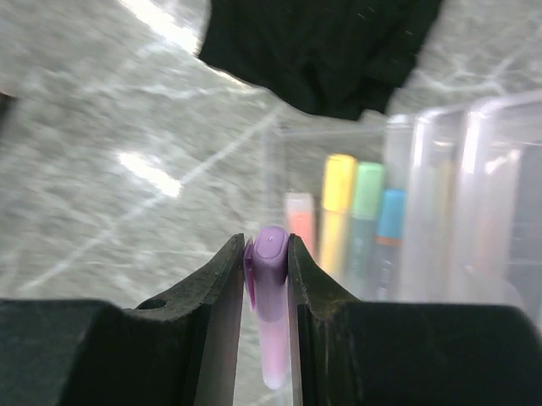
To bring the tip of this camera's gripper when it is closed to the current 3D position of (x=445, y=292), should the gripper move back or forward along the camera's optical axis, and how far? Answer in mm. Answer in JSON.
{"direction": "forward", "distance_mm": 41}

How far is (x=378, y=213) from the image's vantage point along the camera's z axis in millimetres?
269

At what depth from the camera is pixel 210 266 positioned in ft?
0.345

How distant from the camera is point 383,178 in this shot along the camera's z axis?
10.46 inches

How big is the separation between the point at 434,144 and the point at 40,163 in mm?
331

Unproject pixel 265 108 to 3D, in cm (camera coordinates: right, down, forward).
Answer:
(-1.0, -7.9, 28.4)

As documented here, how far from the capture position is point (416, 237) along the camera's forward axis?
22.4 cm

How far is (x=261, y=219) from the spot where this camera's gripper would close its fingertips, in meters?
0.155

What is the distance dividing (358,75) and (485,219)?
0.459ft

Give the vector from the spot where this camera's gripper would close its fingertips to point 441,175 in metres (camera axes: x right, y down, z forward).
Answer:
(0.108, -0.035, 0.058)

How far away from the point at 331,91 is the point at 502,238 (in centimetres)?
15.4

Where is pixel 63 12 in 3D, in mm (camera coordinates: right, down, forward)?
(-180, -159, 277)

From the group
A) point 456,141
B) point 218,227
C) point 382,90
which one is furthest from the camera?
point 218,227

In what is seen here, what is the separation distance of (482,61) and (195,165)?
25.6 centimetres

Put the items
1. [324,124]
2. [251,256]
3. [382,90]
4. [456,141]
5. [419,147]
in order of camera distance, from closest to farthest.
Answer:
[251,256] < [456,141] < [419,147] < [382,90] < [324,124]

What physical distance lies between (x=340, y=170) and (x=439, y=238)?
3.57 inches

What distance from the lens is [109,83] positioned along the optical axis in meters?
0.286

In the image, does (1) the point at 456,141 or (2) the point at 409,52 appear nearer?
(1) the point at 456,141

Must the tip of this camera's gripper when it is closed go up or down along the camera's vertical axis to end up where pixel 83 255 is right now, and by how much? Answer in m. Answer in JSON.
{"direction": "down", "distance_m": 0.034}

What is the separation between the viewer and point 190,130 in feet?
0.955

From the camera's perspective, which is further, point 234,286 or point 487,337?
point 234,286

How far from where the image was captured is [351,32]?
0.234 m

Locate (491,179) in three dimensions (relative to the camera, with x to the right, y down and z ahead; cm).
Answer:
(9.6, -1.0, 14.8)

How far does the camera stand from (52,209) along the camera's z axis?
0.311m

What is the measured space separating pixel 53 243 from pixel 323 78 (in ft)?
0.957

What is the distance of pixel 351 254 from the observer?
27.9 cm

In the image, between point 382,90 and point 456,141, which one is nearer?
point 456,141
